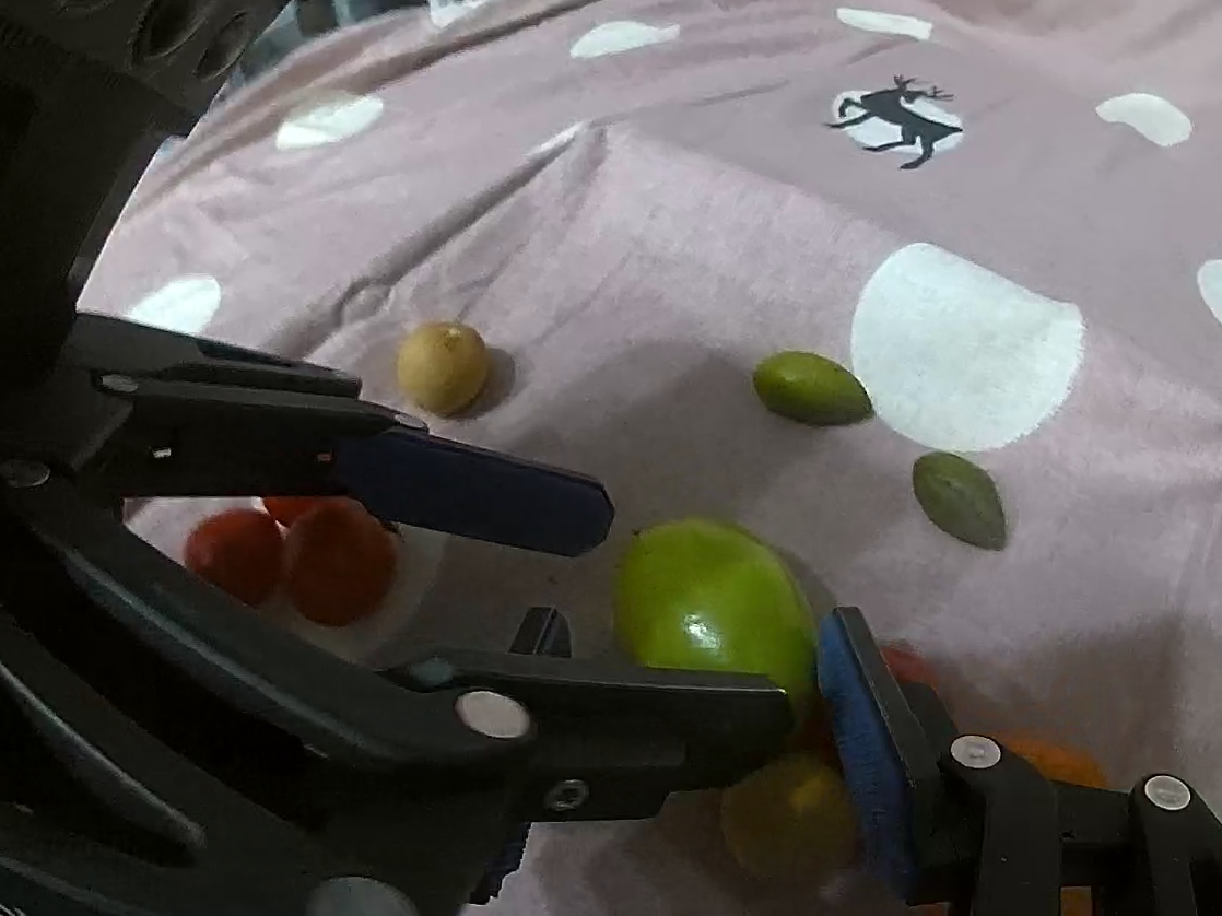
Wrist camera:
Q1. Going by the picture alone, is the tan fruit at (445, 361) up or down from the cloth at (1149, 203)? One word.
A1. down

Q2. Looking through the camera, how would the tan fruit at (445, 361) have to move, left/right, up/down and forward/back, to end up at the green fruit at (797, 386)? Measure in inches. Use signs: + is left and down and forward.
A2. (-4.0, 0.3, 0.0)

Q3. For a robot that picked up the cloth at (1149, 203), which way would it carry it to reach the green fruit at (797, 386), left or right in the frame?
A3. left

Q4. Is the green fruit at (797, 386) wider than a width of 2 inches?
A4. No.

